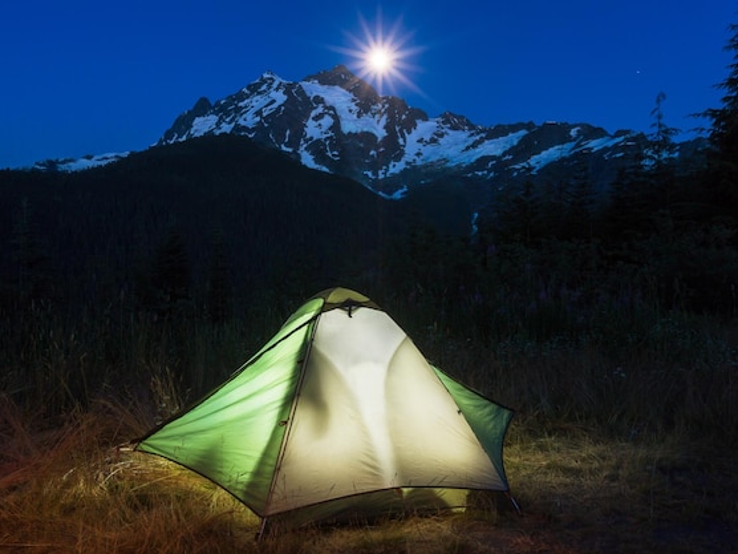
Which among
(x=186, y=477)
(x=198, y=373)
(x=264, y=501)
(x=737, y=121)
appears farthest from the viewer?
(x=737, y=121)

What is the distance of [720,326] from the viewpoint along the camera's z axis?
7545 millimetres

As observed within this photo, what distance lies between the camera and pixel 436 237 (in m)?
13.7

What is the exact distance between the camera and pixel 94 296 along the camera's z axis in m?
8.12

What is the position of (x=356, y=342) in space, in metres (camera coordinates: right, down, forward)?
(-0.08, 0.39, 3.28)

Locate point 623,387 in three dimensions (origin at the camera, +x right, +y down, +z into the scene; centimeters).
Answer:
(220, 95, 471)

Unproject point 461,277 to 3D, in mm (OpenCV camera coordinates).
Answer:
(1663, 1, 9787)

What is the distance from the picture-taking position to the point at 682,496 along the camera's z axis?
3146mm

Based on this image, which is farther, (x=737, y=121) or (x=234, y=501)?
(x=737, y=121)

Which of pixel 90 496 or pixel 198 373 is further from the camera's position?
pixel 198 373

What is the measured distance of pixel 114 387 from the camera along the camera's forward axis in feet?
15.5

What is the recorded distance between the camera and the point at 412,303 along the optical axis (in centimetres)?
728

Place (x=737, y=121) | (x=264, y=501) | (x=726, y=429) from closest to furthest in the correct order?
(x=264, y=501)
(x=726, y=429)
(x=737, y=121)

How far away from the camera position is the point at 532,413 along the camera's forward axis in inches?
172

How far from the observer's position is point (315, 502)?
267 centimetres

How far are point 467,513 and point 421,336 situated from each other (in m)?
3.50

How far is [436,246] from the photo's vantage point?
12.1 metres

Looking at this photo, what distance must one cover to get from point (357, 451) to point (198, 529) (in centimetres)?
87

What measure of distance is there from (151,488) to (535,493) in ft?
7.22

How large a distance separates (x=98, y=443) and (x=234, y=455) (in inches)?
51.6

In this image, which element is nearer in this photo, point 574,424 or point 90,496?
point 90,496

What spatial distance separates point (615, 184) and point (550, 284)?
16.6 meters

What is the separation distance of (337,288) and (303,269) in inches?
782
